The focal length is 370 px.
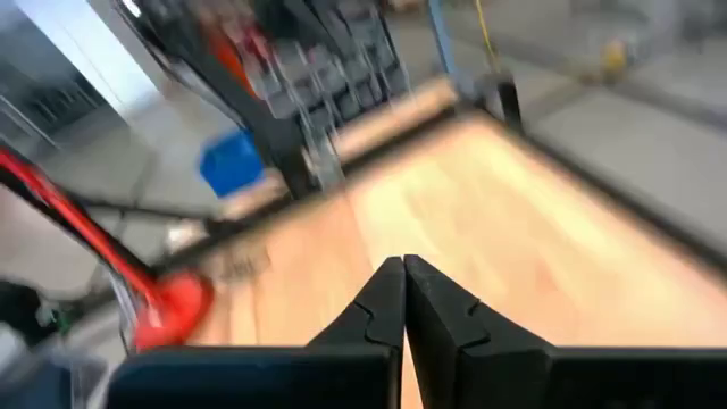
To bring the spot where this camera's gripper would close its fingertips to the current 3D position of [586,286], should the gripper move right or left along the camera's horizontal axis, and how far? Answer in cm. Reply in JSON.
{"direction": "right", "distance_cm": 22.8}

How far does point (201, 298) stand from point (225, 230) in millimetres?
149

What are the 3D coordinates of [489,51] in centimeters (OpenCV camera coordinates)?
(100.1, -125.1, 294.4)

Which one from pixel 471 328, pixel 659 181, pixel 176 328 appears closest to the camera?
pixel 471 328

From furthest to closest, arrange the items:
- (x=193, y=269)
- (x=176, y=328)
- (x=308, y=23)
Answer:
(x=193, y=269)
(x=176, y=328)
(x=308, y=23)

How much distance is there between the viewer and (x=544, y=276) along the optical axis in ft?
1.378

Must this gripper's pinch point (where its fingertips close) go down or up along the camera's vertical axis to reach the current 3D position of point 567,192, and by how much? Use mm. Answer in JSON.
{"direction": "up", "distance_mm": 38}

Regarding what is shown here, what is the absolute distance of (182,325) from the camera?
0.578 metres

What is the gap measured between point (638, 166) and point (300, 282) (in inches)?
62.75

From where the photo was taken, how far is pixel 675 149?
151.4cm

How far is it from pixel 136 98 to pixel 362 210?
5.481m

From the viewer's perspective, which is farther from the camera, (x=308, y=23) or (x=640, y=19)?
(x=640, y=19)

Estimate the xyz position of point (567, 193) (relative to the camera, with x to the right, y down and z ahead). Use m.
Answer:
(0.273, -0.018, 0.493)

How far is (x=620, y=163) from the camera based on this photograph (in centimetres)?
157.7

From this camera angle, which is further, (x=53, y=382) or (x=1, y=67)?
(x=1, y=67)

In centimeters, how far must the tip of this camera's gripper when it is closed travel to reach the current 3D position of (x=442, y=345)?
4.3

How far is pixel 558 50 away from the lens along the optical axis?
98.76 inches

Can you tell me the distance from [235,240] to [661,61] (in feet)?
7.897

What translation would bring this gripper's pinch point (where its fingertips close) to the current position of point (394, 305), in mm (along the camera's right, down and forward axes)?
(-5, 1, -37)

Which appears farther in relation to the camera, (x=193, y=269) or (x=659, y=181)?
(x=659, y=181)

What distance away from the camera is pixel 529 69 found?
2.476m

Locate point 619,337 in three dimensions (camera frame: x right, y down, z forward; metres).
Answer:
(0.241, 0.124, 0.344)

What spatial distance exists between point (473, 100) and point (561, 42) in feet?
7.841

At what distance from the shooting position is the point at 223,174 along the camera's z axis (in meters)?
2.299

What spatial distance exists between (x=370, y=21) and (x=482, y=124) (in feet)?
1.249

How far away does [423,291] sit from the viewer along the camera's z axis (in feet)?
0.263

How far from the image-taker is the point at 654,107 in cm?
174.7
